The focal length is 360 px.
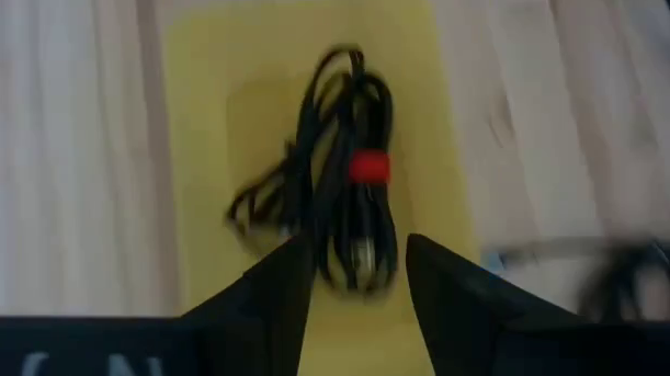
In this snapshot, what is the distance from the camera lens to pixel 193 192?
0.705 ft

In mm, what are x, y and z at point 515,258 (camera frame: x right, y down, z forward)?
(110, 43, 214)

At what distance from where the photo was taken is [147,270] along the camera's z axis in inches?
8.19

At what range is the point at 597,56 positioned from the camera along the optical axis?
23.4 centimetres

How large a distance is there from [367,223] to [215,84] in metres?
0.132

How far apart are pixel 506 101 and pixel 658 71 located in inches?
4.18

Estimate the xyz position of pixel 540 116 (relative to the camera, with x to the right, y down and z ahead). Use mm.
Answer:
(132, -46, 227)

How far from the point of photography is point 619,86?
23.2 centimetres

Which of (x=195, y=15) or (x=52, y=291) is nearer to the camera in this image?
(x=52, y=291)

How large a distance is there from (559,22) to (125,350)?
0.965 ft

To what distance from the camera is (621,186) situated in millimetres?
222

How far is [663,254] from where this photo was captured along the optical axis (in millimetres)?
216

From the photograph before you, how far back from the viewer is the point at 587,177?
223 millimetres

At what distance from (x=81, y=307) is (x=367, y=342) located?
168 millimetres

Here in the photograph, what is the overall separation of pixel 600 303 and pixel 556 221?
53mm

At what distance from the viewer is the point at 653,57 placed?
235 millimetres

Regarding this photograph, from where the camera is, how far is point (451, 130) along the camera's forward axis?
0.736ft

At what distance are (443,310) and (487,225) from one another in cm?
15.2

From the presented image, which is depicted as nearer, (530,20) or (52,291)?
(52,291)

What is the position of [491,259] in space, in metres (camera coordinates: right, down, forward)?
(0.095, 0.043, 0.214)

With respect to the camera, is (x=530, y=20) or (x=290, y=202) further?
(x=530, y=20)
